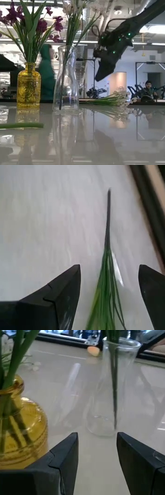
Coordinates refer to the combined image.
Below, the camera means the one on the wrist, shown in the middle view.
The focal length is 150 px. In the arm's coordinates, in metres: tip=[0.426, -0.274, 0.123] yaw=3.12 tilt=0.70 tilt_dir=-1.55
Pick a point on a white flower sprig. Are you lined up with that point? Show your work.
White flower sprig: at (105, 285)
Spot straight below the gripper: (106, 284)
Error right in the image ~ -0.002 m
Error up in the image ~ -0.001 m
Image right, in the arm's axes = (cos(yaw), sin(yaw)) = (cos(3.12), sin(3.12)) = (-1.000, 0.022)
Image up, in the arm's axes = (-sin(yaw), cos(yaw)) = (-0.022, -1.000)
Move = error right * image right + error up * image up = -0.002 * (-1.000, 0.022) + (-0.001) * (-0.022, -1.000) = (0.002, 0.001) m
Target = tip + move = (0.426, -0.274) + (0.002, 0.001) = (0.428, -0.273) m
Length of the move = sqrt(0.002**2 + 0.001**2) = 0.002 m
Lined up (within 0.02 m)? 0.002 < 0.02, so yes
